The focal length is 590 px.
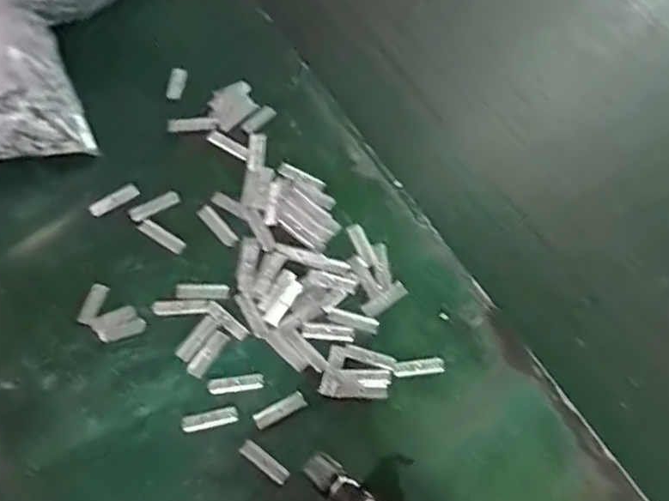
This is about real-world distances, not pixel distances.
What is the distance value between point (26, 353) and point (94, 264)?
0.07 meters

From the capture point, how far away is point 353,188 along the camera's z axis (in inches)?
15.57

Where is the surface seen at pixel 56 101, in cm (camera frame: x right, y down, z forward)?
(-17.8, -9.5, 38.6)

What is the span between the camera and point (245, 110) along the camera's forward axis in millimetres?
413

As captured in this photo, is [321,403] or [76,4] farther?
[76,4]

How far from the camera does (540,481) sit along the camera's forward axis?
33.1cm

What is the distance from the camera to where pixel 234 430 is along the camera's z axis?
1.105 ft

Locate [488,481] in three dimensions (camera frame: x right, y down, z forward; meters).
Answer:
(0.088, 0.133, 0.331)

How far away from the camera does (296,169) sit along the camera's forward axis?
1.311 feet

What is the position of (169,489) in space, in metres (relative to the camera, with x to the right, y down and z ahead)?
(-0.092, 0.134, 0.324)

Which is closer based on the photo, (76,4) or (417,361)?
(417,361)

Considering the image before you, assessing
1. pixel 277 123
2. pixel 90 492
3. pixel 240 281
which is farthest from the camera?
pixel 277 123

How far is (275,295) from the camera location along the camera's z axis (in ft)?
1.20

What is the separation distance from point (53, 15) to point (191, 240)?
180mm

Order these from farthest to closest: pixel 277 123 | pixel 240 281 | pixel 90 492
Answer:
1. pixel 277 123
2. pixel 240 281
3. pixel 90 492

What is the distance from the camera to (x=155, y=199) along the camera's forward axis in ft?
1.26

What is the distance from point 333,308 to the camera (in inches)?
14.37

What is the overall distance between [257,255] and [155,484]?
0.15 m

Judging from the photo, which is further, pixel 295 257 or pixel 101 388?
pixel 295 257

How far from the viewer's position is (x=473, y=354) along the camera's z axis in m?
0.36

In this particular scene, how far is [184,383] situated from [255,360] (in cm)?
4.3

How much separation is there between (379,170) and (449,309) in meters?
0.11

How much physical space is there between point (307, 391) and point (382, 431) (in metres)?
0.05
